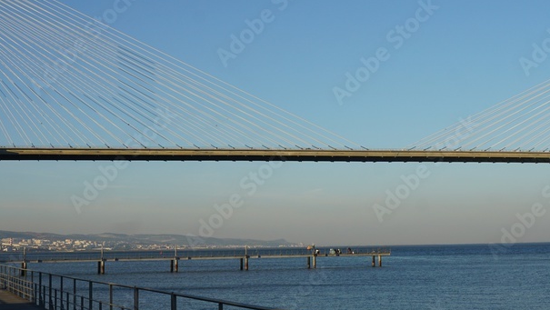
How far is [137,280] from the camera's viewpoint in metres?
73.6

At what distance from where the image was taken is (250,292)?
54.8 m

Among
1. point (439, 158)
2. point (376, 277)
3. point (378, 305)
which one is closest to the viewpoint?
point (378, 305)

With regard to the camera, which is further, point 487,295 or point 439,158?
point 439,158

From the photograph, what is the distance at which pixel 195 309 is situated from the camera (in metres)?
38.1

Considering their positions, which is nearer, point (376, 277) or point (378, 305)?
point (378, 305)

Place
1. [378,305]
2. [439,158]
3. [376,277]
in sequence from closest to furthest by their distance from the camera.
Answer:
[378,305] → [439,158] → [376,277]

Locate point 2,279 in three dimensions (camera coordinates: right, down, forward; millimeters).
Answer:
(-9016, 4126, 29048)

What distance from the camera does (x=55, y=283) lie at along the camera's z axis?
73.9 m

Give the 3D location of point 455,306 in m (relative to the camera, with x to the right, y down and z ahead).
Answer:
(8.07, 6.77, 37.97)

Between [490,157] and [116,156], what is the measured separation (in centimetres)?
2611

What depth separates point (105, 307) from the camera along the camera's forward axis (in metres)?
45.5

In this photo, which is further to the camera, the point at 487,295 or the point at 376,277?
the point at 376,277

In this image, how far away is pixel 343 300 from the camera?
147ft

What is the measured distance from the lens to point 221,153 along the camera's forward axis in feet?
186

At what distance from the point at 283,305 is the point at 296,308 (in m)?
2.66

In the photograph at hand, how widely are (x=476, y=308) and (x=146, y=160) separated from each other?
1075 inches

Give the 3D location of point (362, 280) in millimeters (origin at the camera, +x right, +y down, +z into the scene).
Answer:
(6835, 9815, 66985)

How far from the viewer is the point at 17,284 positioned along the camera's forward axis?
82.9ft

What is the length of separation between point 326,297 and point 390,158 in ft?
51.7

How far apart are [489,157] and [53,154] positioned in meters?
30.0

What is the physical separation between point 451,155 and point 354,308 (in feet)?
78.1

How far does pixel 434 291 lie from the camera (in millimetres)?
49621
